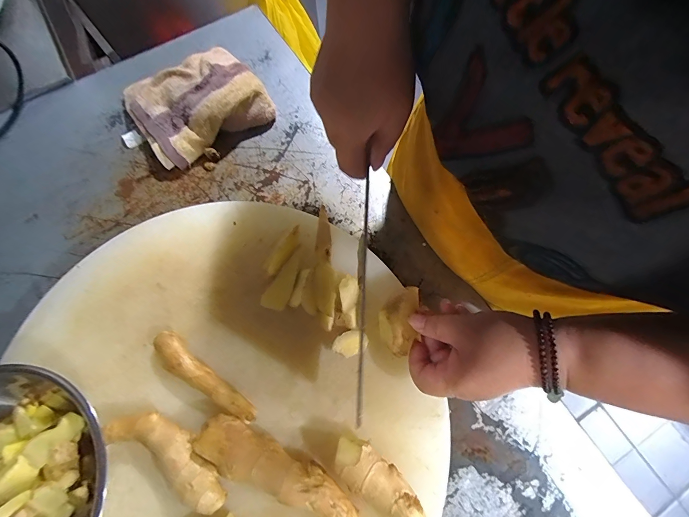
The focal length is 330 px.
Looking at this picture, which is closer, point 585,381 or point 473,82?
point 473,82

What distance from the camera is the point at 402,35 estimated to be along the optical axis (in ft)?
0.70

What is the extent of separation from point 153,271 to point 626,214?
0.38 m

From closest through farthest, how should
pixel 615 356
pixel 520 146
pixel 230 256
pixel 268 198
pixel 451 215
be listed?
pixel 520 146, pixel 615 356, pixel 451 215, pixel 230 256, pixel 268 198

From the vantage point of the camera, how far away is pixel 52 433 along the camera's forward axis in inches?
10.57

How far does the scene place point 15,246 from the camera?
406 mm

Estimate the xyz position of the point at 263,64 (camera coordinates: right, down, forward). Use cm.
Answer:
(-12.3, -29.7, 50.1)

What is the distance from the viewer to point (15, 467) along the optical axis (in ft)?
0.85

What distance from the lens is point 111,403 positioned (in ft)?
0.98

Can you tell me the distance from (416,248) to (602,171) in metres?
0.25

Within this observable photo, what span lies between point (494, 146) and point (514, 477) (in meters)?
0.31

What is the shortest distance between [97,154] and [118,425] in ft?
1.22

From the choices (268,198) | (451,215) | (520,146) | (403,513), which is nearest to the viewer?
(520,146)

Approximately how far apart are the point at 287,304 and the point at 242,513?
17.4 cm

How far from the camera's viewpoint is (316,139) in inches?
17.67

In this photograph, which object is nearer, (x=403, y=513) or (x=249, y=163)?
(x=403, y=513)

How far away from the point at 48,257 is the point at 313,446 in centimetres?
38.7

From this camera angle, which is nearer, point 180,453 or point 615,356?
point 615,356

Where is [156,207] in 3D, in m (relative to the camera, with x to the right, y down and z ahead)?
(-0.241, -0.066, 0.420)

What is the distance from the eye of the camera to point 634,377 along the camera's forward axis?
19.5cm

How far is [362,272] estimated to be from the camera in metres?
0.30

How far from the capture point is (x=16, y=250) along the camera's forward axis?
15.94 inches

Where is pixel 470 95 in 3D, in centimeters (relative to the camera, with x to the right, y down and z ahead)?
(7.3, -9.4, 18.9)
